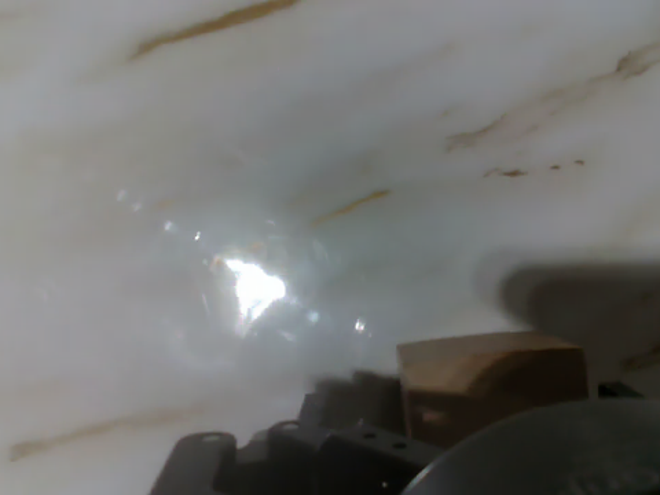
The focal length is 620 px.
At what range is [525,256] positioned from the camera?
10.14 inches

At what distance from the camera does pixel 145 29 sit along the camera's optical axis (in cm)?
27.5

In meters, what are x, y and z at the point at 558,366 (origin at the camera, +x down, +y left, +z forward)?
(0.038, -0.072, 0.194)

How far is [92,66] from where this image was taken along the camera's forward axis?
0.902 ft

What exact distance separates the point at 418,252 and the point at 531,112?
7.7 centimetres

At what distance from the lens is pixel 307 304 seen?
0.262m

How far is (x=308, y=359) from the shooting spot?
0.852ft

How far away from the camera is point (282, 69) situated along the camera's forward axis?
0.885 feet

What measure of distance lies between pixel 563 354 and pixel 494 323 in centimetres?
6.3

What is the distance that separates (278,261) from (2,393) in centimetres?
12.8

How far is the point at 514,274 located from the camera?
257mm

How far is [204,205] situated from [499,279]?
129 mm

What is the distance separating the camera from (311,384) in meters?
0.259

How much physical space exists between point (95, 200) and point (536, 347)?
7.44 inches

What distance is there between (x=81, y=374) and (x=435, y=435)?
0.157 metres

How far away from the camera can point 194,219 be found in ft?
0.877

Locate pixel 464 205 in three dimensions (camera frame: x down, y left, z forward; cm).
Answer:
(-1.8, -5.7, 26.1)

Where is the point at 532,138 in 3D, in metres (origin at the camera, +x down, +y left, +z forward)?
(-0.046, -0.086, 0.261)
